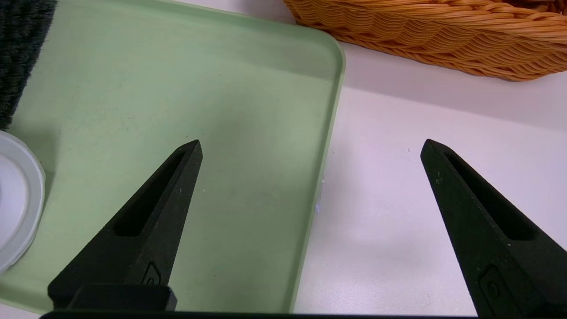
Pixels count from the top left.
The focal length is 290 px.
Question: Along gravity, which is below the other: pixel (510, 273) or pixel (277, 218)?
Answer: pixel (277, 218)

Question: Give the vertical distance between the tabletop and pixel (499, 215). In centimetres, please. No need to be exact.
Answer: ~14 cm

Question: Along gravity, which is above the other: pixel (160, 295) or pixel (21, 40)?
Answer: pixel (160, 295)

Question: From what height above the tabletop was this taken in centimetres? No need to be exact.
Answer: ~22 cm

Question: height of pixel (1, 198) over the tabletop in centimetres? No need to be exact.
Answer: ~3 cm

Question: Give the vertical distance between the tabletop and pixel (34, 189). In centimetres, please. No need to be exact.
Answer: ~2 cm

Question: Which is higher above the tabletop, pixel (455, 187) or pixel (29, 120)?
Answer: pixel (455, 187)

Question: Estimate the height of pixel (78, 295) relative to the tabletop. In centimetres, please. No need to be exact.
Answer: ~16 cm

